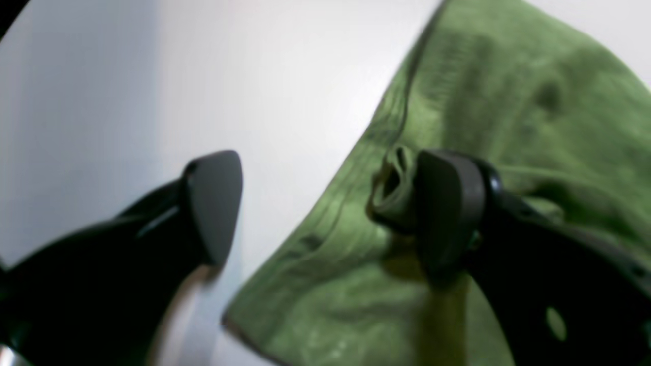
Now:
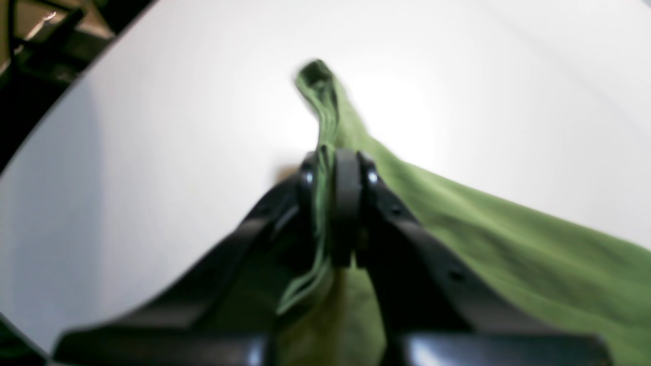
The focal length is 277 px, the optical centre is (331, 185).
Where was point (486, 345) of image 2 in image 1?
on the gripper
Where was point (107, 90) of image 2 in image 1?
out of view
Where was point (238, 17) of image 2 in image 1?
out of view
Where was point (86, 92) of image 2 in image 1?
out of view
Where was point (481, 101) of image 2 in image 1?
out of view
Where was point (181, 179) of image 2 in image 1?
[285, 56]
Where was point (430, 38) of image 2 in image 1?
out of view
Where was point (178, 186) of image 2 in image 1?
[279, 69]
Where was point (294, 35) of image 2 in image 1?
out of view
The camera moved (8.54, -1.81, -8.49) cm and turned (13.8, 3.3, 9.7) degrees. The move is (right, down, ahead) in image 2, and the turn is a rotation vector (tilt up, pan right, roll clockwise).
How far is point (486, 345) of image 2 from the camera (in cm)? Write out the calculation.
In image 1: it moves with the camera, so can't triangulate
Depth by eye ≈ 3.8 cm
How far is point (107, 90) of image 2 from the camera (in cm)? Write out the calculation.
In image 1: out of view, so can't triangulate
Depth by eye ≈ 26.2 cm
